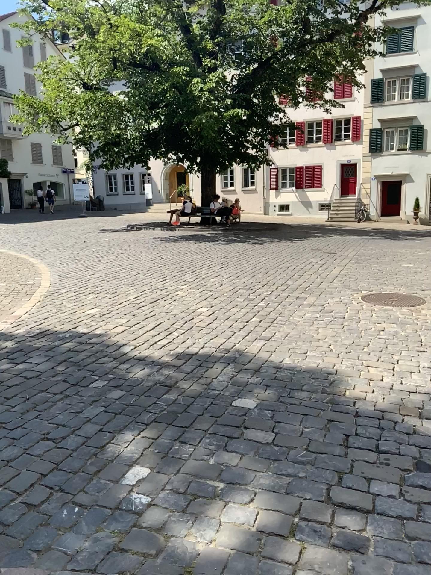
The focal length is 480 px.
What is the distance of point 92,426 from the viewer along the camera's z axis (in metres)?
3.06

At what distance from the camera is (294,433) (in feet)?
9.60

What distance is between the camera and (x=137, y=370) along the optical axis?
4000 mm

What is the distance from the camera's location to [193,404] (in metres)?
3.36

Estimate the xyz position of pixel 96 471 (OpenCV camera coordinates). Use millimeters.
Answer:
(-645, 1000, 2578)

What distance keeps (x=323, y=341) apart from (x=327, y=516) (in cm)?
250

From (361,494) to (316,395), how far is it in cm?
115

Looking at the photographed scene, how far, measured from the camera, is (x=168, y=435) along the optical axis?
2.93 metres

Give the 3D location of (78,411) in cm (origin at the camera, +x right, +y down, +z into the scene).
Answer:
(-94, 86, 327)

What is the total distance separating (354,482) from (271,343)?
7.20 feet

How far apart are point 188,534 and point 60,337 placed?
3.23 meters

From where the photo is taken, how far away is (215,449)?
9.09 feet

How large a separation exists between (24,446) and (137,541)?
1.12m

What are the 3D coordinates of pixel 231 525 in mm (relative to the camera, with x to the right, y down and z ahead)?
(66, 1070, 2137)

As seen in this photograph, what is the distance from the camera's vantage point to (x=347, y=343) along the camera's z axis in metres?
4.50

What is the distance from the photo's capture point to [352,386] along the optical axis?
361cm

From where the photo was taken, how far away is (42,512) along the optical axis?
7.46 ft
